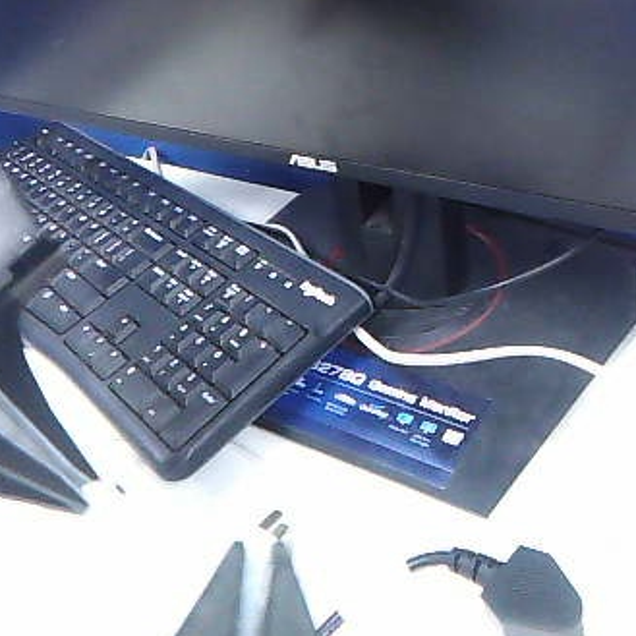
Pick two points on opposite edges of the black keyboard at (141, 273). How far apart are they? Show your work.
Physical size ≈ 14.4 cm
Edges: (54, 360), (211, 205)
Apparent size = sqrt((211 - 54)^2 + (360 - 205)^2) = 221 px
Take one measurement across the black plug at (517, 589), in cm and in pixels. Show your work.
Physical size ≈ 5.9 cm
Edges: (462, 549), (581, 635)
Apparent size = sqrt((581 - 462)^2 + (635 - 549)^2) = 147 px
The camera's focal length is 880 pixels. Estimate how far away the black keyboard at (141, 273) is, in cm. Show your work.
Depth = focal length * physical size / apparent size = 880 * 14.4 / 221 = 57.3 cm
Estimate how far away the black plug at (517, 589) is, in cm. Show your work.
Depth = focal length * physical size / apparent size = 880 * 5.9 / 147 = 35.3 cm
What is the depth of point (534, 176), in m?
0.373
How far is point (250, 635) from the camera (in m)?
0.088
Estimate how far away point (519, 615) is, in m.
0.338
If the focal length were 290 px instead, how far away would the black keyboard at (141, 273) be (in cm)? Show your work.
Depth = focal length * physical size / apparent size = 290 * 14.4 / 221 = 18.9 cm
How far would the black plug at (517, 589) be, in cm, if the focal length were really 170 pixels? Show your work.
Depth = focal length * physical size / apparent size = 170 * 5.9 / 147 = 6.8 cm
